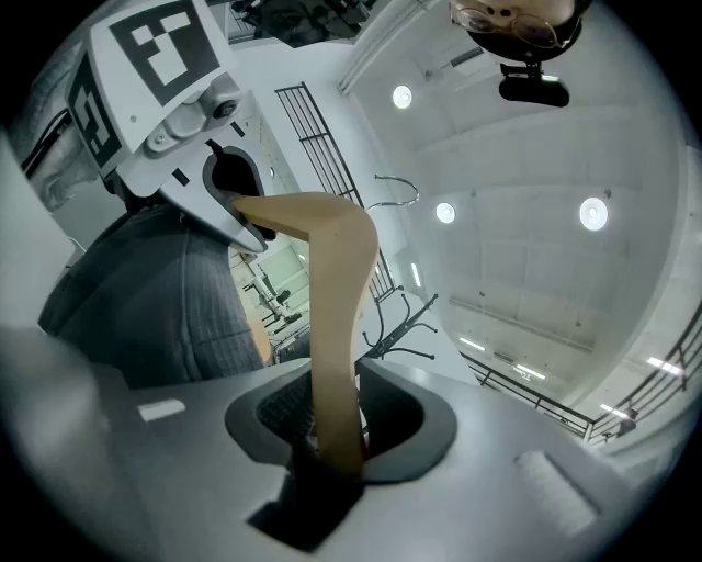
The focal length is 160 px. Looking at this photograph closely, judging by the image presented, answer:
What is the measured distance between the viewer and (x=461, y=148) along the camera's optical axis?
2.913 m

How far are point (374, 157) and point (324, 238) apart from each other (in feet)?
17.305

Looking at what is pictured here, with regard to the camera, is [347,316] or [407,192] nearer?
[347,316]

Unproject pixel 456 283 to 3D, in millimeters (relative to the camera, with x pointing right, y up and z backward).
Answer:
(3772, -155, -5324)

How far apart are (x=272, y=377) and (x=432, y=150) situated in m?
5.183

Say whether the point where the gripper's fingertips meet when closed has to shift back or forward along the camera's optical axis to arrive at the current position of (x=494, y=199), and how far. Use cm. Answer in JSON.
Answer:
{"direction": "forward", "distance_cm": 293.8}

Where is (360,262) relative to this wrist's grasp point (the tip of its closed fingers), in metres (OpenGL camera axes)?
(0.013, 0.064, -0.002)

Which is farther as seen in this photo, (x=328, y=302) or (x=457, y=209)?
(x=457, y=209)

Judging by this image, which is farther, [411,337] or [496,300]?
[496,300]

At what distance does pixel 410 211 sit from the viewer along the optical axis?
189.98 inches

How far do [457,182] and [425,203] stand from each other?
1114mm

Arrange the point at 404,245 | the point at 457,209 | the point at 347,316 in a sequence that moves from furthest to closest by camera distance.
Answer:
the point at 404,245, the point at 457,209, the point at 347,316

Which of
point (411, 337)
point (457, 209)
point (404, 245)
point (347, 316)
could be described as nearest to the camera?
point (347, 316)

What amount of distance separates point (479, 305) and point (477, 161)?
462.3 centimetres

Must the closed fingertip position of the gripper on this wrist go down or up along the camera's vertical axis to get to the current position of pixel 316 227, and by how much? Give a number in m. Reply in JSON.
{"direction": "up", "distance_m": 0.090}

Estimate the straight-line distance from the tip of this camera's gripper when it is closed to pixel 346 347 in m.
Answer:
0.016

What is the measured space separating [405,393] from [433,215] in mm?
5378

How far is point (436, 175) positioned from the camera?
372.0cm

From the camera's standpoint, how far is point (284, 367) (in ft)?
0.290

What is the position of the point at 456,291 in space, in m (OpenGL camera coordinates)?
(3.894, -0.443, -5.489)

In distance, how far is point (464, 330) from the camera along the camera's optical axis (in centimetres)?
589.4

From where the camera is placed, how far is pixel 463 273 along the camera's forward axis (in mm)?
4875

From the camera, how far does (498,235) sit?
134.91 inches

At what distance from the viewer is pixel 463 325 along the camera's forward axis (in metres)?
5.823

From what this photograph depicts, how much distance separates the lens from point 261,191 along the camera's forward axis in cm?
13.5

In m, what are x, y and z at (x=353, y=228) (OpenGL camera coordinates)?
(0.002, 0.036, -0.115)

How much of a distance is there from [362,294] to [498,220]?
16.687 ft
